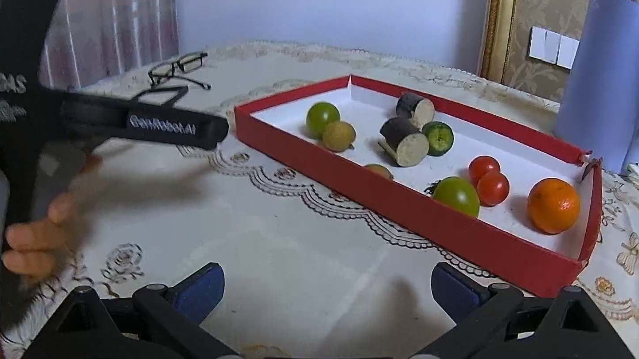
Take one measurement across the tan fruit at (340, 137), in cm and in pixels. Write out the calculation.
Real size ≈ 2.7 cm
Opposite edges: (325, 129), (352, 144)
Size in pixels = sqrt((352 - 325)^2 + (144 - 129)^2) = 31 px
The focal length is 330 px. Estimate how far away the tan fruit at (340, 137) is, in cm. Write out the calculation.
Distance from the camera = focal length * real size / size in pixels = 330 * 2.7 / 31 = 28.7 cm
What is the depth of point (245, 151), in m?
0.31
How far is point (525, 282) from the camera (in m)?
0.17
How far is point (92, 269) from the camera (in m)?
0.17
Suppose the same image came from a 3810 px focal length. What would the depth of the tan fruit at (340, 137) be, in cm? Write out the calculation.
Distance from the camera = focal length * real size / size in pixels = 3810 * 2.7 / 31 = 331.8 cm
